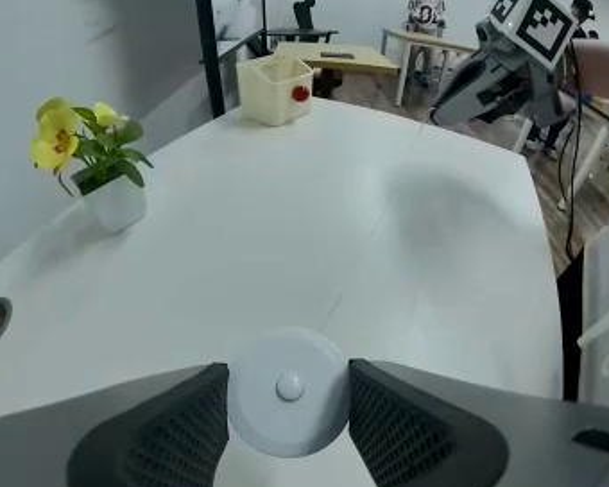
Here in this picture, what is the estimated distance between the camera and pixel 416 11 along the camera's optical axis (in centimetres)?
320.3

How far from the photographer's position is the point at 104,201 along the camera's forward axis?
0.808 ft

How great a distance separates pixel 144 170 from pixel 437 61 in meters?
4.37

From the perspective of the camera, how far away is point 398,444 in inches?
2.64

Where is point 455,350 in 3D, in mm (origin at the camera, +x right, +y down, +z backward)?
(128, 91, -208)

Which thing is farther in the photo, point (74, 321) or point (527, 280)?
point (527, 280)

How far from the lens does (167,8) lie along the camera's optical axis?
800mm

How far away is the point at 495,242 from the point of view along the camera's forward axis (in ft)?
0.96

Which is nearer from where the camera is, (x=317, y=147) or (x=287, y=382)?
(x=287, y=382)

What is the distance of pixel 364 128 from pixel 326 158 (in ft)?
0.48

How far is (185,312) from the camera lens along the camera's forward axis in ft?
0.74

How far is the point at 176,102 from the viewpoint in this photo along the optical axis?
3.440 feet

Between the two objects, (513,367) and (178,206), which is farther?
(178,206)

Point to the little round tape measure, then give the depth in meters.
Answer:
[289,416], 0.088 meters

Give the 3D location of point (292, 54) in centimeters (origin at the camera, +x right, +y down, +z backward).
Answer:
(-5.1, -100.7, -124.7)

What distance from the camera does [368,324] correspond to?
0.23 meters

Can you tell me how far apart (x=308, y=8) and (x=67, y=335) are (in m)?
4.58

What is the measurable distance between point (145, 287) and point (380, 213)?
27.3 centimetres
